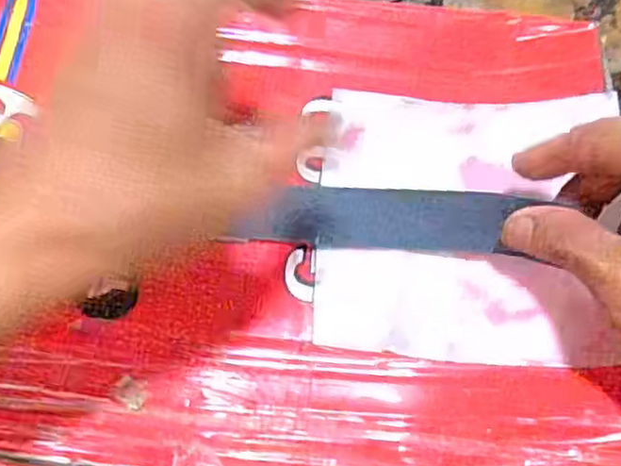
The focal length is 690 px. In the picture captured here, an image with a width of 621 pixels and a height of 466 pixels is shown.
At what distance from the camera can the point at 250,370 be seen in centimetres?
28.9

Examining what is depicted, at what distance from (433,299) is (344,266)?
0.138 feet

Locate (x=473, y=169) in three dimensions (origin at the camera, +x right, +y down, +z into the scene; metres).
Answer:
(0.077, -0.029, 0.331)

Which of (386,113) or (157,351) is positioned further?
(386,113)

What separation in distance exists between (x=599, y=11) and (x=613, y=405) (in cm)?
90.5

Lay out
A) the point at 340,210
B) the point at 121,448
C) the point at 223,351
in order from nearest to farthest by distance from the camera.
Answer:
the point at 121,448, the point at 223,351, the point at 340,210

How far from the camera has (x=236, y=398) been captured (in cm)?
28.2

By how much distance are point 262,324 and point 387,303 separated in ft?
0.183

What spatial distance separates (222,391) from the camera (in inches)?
11.14

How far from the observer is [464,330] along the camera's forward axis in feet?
0.961

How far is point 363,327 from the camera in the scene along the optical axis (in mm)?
298

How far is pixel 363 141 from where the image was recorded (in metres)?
0.340

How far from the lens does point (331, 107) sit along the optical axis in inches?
13.56

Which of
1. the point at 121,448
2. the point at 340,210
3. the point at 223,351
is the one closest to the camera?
the point at 121,448

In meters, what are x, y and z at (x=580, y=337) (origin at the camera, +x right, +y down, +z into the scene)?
(0.109, 0.043, 0.278)

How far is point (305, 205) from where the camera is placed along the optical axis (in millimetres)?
321

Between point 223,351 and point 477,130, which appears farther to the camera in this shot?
point 477,130

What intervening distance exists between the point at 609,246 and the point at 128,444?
0.195m

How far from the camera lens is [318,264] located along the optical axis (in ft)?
1.022

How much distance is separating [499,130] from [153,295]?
0.594 feet

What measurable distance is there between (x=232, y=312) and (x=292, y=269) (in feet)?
0.110

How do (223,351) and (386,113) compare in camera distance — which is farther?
(386,113)

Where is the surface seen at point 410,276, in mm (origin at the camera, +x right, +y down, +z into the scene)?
(45, 20, 309)
